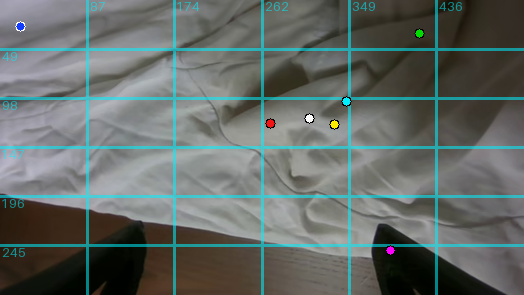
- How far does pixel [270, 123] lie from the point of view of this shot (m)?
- 0.126 m
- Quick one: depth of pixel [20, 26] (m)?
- 0.175 m
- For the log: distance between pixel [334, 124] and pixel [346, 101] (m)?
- 0.010 m
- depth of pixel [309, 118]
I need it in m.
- 0.114 m
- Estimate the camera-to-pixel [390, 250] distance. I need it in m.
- 0.083 m
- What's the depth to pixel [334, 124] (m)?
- 0.110 m
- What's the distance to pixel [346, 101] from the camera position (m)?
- 0.107 m
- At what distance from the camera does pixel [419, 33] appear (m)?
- 0.097 m
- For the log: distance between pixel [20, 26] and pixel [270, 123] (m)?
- 0.185 m
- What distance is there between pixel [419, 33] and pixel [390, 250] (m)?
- 0.078 m
